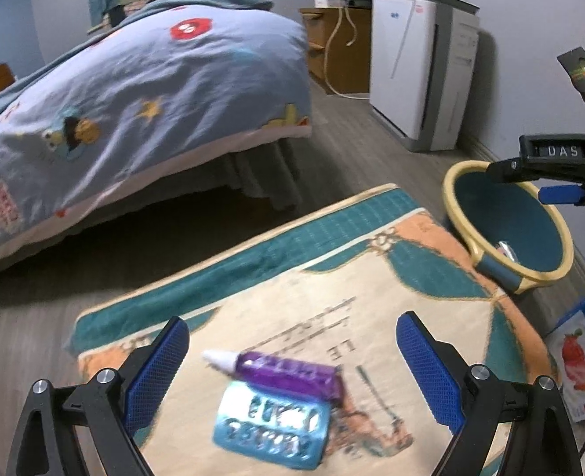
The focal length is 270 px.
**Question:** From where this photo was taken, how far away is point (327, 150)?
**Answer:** The z-distance from the camera to point (327, 150) is 35.9in.

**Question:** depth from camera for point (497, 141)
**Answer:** The camera's distance to point (497, 141) comes out to 28.4in.

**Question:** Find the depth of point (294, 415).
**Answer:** The distance from the camera to point (294, 415) is 8.0in.

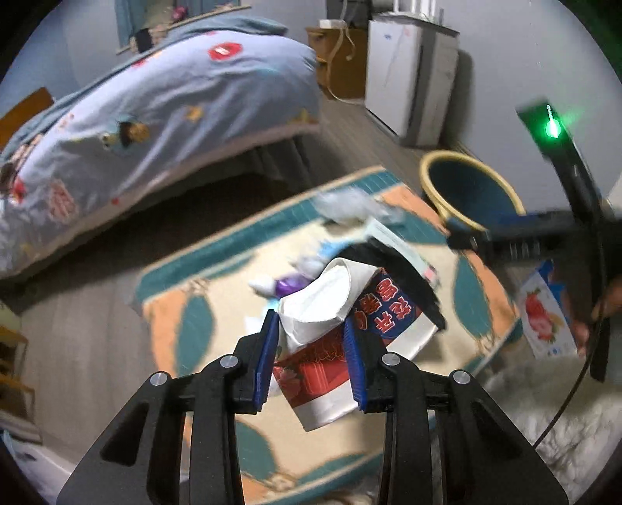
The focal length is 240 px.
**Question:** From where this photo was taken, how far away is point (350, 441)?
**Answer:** The z-distance from the camera to point (350, 441) is 8.3in.

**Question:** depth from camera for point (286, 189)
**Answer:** The camera's distance to point (286, 189) comes out to 28.7in.

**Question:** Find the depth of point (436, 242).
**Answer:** The distance from the camera to point (436, 242) is 14.0in.

